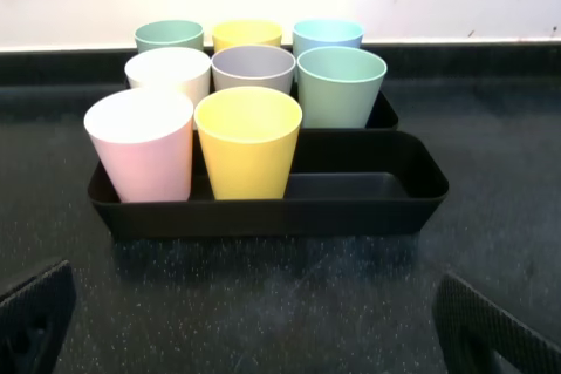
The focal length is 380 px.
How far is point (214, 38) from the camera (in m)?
0.395
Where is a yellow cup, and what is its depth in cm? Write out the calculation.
Position in the image: (248, 116)
Endpoints: (248, 86), (248, 198)
Apparent span = 198 − 86 = 112 px
Physical span ≈ 8.6 cm
Distance from the camera = focal length × physical span / apparent span = 380 × 8.6 / 112 = 29.2 cm
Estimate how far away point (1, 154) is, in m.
0.393
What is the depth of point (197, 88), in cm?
32.9
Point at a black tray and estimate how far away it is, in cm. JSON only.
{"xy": [368, 183], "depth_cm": 33.6}
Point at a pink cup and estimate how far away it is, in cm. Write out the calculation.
Position in the image: (137, 121)
Endpoints: (138, 88), (138, 201)
Apparent span = 201 − 88 = 113 px
Physical span ≈ 8.5 cm
Distance from the camera = focal length × physical span / apparent span = 380 × 8.5 / 113 = 28.6 cm
